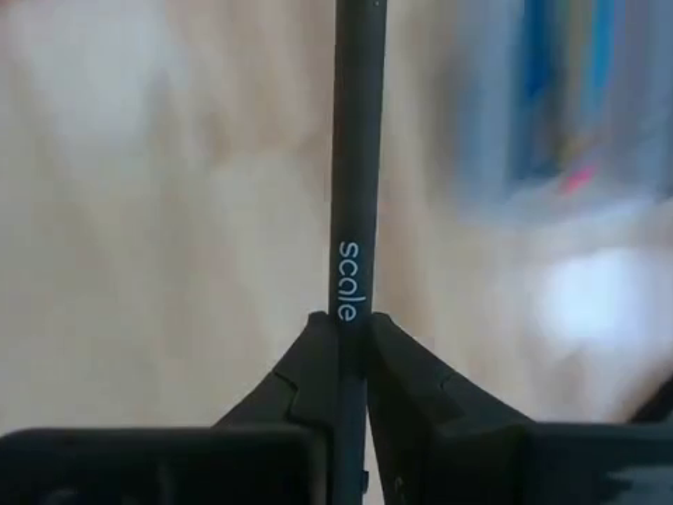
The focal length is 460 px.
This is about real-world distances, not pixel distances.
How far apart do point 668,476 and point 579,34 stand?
24.3 cm

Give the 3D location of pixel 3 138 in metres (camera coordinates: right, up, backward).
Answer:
(-0.091, 0.031, -0.117)

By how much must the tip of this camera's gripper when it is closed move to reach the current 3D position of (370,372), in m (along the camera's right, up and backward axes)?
(0.004, -0.003, 0.025)

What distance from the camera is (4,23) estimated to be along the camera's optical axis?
11.3 centimetres

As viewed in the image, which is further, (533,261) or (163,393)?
(533,261)

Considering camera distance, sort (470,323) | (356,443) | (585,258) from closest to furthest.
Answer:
(356,443) → (470,323) → (585,258)

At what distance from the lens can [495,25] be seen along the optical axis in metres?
0.214

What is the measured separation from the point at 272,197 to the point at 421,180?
3.01 inches

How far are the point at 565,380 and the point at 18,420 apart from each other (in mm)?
309

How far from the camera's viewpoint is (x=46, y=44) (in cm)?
12.0

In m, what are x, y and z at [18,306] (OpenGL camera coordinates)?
(-0.092, -0.016, -0.124)

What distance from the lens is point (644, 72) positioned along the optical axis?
24.9 cm

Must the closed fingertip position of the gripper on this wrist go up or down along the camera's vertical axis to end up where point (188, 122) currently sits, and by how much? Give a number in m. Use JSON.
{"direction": "up", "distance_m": 0.061}

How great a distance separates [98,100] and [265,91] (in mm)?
56

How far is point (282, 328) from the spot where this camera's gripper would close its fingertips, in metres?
0.073

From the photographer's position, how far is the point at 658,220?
14.01 inches

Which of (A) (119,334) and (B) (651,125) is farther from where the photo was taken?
(B) (651,125)

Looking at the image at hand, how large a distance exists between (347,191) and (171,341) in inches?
3.71

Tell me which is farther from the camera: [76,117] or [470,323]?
[470,323]

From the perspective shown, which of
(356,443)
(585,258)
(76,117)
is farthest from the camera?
(585,258)

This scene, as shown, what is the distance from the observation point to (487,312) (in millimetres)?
253

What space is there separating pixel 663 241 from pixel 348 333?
368 mm

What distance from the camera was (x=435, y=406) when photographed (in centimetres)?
6.5

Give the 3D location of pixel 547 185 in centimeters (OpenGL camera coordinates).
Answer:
(10.9, 3.5, -24.5)

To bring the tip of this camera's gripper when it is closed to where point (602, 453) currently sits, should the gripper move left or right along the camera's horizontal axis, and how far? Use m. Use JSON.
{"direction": "right", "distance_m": 0.019}

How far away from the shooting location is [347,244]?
9.4 centimetres

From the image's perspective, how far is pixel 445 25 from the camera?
20.5cm
